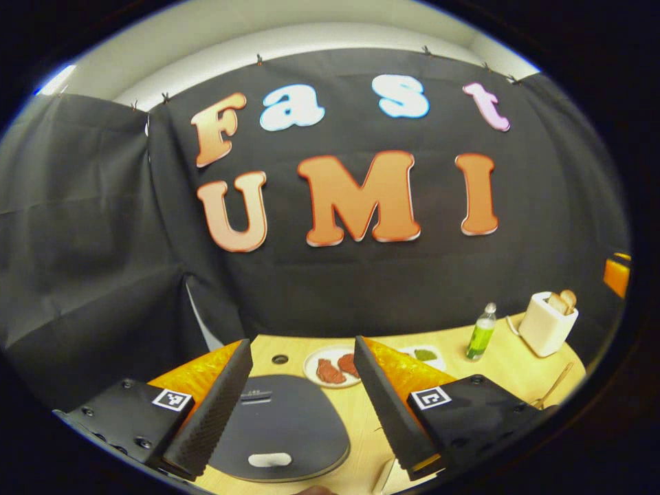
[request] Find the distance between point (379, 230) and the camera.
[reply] It's roughly 26.7 in from the lens.
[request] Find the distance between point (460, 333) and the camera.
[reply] It's roughly 26.4 in from the lens.
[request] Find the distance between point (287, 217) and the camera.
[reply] It's roughly 28.9 in from the lens.
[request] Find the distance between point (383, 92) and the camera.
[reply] It's roughly 22.7 in from the lens.
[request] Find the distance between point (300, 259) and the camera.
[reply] It's roughly 30.0 in from the lens.
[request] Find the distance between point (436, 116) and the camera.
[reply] It's roughly 22.3 in from the lens.
